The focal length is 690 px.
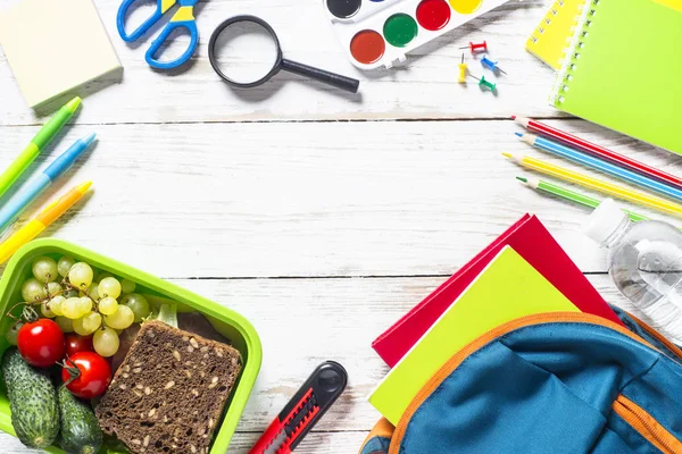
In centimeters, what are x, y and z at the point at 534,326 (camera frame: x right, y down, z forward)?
(18, 9, 65)

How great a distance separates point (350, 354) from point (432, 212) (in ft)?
0.59

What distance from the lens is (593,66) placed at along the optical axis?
735mm

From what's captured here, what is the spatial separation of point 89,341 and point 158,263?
0.38ft

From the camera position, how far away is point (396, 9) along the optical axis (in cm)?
75

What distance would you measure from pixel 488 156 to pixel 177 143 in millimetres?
343

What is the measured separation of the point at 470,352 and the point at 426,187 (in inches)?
7.8

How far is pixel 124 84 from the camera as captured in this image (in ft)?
2.49

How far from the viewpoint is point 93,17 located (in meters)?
0.75

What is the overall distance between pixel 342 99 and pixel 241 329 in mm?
278

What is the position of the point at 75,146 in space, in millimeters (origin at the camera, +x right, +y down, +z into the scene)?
(-286, -86, 742)

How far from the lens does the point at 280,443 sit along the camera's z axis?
0.72 meters

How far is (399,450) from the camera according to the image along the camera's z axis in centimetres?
65

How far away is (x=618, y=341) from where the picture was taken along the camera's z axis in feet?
2.10

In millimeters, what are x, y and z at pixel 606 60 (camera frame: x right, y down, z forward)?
(284, -178, 736)

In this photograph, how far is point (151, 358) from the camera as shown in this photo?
0.65 m

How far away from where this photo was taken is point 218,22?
75 cm

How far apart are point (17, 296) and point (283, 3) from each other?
409 millimetres
